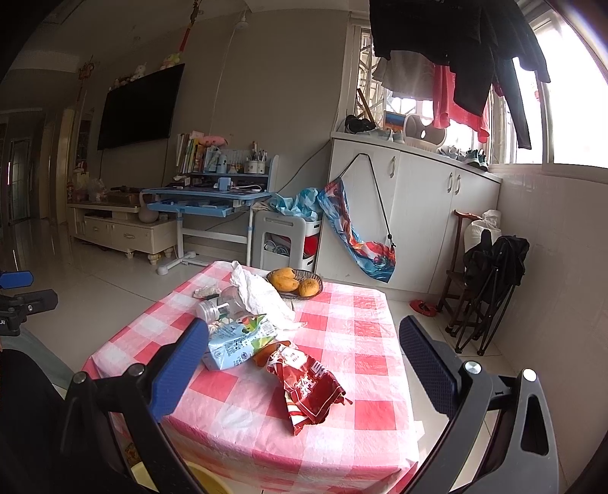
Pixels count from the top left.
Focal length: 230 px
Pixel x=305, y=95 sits 4.5 ft from the camera.
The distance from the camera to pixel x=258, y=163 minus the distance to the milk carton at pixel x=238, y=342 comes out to 3.7 ft.
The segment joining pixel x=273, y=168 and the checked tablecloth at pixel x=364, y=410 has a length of 4.8 ft.
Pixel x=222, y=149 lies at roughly 5.1 ft from the camera.
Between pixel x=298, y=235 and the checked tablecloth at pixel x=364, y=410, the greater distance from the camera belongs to pixel x=298, y=235.
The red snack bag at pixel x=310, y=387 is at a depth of 0.9 ft.
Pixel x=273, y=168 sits 4.8 ft from the camera.
